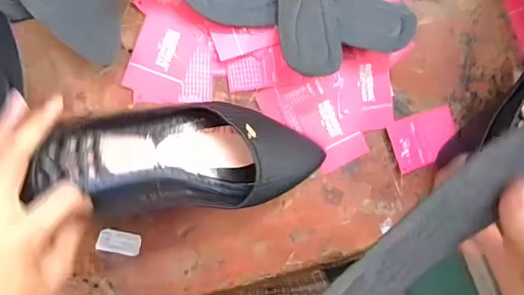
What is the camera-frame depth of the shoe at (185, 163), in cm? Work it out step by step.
Opposite edges: (25, 177), (324, 153)
Actual span across the view ~ 25.9 cm
Span in the image = sqrt((324 - 25)**2 + (177 - 153)**2) = 300 px
Focal length ~ 430 px
Distance = focal length * actual span / span in the image = 430 * 25.9 / 300 = 37.1 cm
